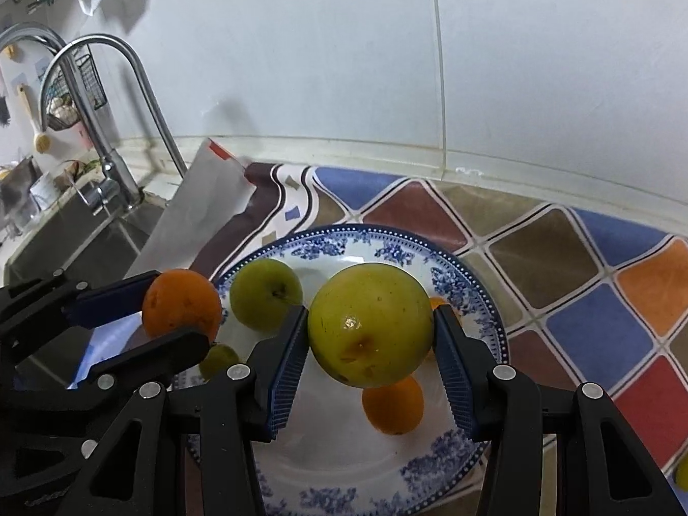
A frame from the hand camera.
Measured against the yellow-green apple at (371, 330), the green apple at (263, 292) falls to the left in the image.
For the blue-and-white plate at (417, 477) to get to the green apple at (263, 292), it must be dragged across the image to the left.
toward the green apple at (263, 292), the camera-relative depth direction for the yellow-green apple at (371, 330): farther
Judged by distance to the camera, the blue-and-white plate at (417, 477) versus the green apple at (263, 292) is closer.
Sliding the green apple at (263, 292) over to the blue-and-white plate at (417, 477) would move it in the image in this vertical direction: down.
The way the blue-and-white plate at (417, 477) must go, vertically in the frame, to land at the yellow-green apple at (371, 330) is up.
